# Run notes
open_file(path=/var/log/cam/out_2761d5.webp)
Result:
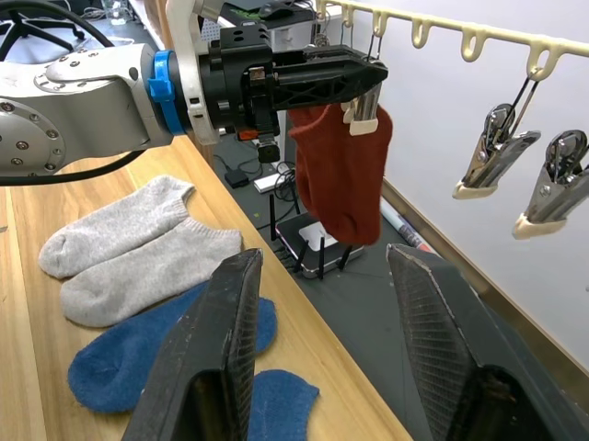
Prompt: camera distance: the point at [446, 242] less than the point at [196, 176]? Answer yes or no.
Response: No.

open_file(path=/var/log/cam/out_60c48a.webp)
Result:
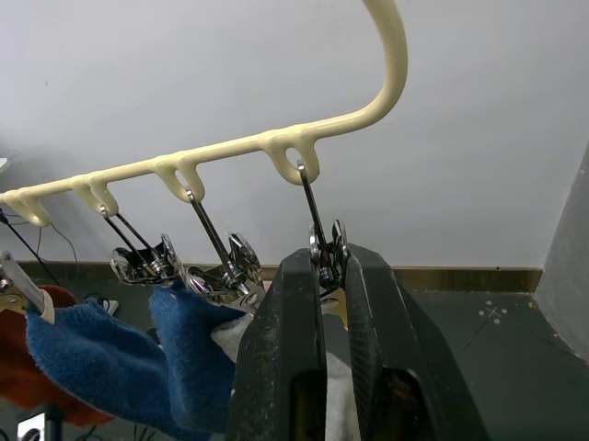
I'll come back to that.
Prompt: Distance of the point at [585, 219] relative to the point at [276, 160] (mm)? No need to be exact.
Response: Approximately 894 millimetres.

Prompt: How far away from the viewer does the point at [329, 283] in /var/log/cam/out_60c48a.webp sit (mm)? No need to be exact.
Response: Approximately 101 millimetres.

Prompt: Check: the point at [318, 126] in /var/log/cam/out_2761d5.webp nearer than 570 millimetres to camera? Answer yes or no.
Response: Yes.

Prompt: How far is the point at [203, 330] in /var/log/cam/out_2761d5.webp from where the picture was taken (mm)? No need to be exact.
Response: Approximately 66 millimetres.

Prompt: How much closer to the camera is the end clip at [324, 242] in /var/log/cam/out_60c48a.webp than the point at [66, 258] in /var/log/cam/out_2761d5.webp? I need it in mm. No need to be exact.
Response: 273 millimetres.

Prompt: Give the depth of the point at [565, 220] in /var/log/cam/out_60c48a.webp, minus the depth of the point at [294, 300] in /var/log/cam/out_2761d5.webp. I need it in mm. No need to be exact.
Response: 462 millimetres.

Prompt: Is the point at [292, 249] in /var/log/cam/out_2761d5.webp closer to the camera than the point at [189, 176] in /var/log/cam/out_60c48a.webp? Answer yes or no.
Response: No.

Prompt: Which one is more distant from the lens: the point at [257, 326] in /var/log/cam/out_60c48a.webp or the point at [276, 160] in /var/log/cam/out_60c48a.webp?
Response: The point at [276, 160] in /var/log/cam/out_60c48a.webp.

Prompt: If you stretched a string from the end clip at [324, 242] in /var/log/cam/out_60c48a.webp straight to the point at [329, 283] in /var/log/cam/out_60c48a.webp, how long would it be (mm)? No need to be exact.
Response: Approximately 12 millimetres.

